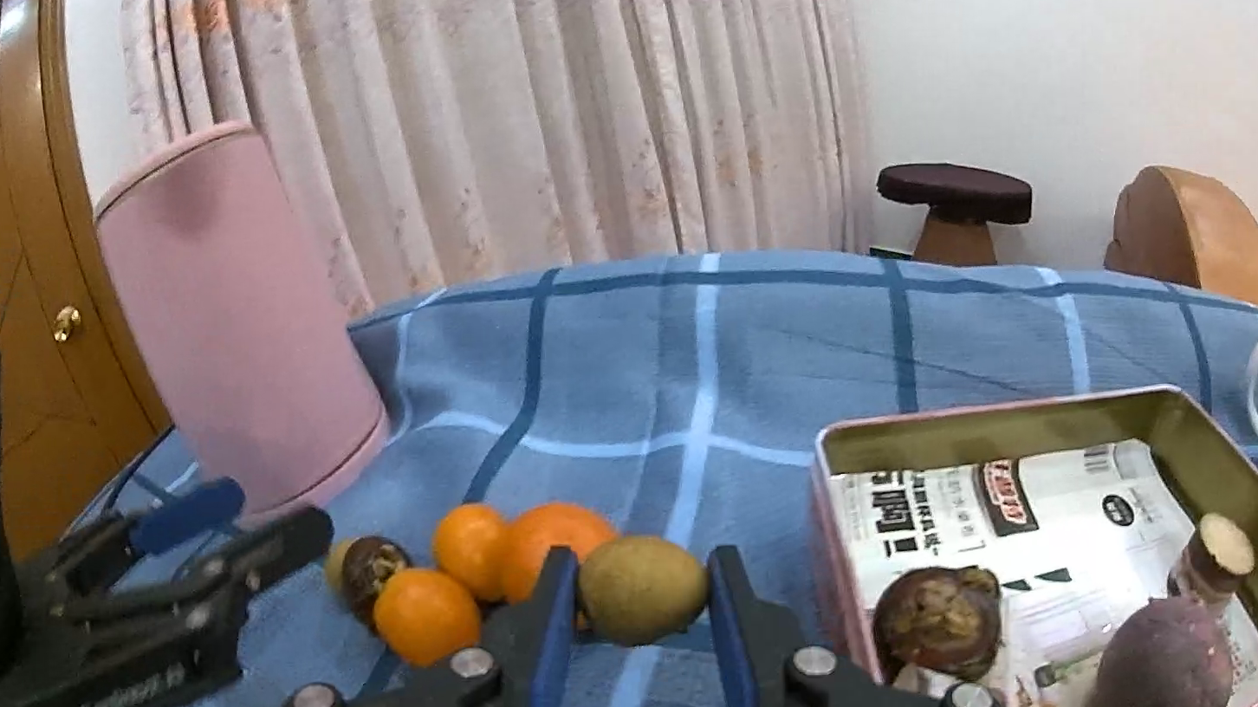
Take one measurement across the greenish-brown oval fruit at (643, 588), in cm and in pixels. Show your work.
Actual span ≈ 2.4 cm
Edges: (643, 535), (643, 645)
Apparent span = 645 - 535 = 110 px
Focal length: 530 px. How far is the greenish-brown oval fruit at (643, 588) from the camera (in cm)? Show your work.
Depth = focal length × actual span / apparent span = 530 × 2.4 / 110 = 11.6 cm
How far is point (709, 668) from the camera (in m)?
0.154
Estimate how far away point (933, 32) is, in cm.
152.2
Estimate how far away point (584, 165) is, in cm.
116.6
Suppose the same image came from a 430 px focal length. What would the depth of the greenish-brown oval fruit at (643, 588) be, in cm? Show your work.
Depth = focal length × actual span / apparent span = 430 × 2.4 / 110 = 9.4 cm
